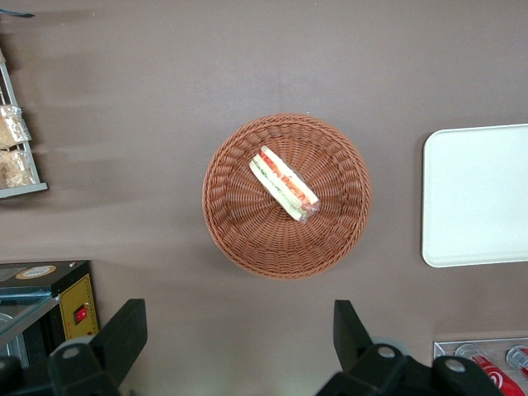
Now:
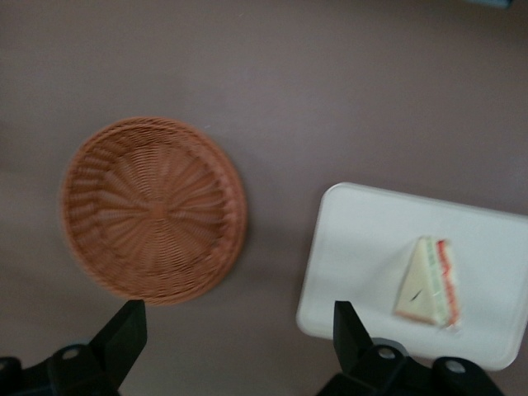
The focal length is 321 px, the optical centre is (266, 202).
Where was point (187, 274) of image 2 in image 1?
[323, 244]
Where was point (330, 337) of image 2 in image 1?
[454, 266]
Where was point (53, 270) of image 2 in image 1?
[200, 273]
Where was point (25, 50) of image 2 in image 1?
[130, 89]
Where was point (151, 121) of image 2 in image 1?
[270, 120]
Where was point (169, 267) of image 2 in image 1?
[304, 243]
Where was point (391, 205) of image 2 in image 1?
[485, 137]
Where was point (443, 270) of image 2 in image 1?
out of view
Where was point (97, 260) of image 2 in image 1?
[244, 253]
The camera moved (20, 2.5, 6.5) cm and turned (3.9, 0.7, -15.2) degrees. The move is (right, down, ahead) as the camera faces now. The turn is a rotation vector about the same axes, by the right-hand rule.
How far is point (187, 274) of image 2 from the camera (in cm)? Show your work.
In image 1: (323, 244)
Lens distortion: small
Corrected for the turn = (323, 244) rotated by (-3.9, -0.7, 15.2) degrees = (304, 279)
Disparity in x = 304 - 187 = 117 px
Pixels from centre = 304 - 266 = 38 px
Depth = (focal length · move right - pixels from centre · move ahead) / disparity = (321 · 20 - 38 · 6.5) / 117 = (6420 - 247) / 117 = 6173 / 117 = 52.8 cm
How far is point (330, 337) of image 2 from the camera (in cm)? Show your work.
In image 1: (454, 266)
Lens distortion: small
Corrected for the turn = (454, 266) rotated by (-3.9, -0.7, 15.2) degrees = (426, 336)
Disparity in x = 426 - 330 = 96 px
Pixels from centre = 426 - 266 = 160 px
Depth = (focal length · move right - pixels from centre · move ahead) / disparity = (321 · 20 - 160 · 6.5) / 96 = (6420 - 1040) / 96 = 5380 / 96 = 56.0 cm
